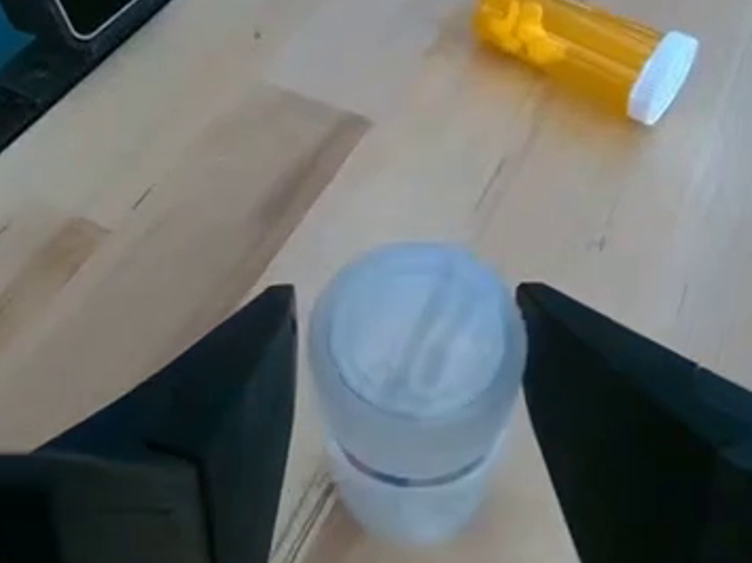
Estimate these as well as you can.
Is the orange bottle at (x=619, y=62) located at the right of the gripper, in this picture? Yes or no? Yes
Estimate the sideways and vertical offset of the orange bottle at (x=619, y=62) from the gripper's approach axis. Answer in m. 0.065 m right, 0.022 m up
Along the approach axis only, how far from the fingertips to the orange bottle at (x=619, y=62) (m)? 0.100 m
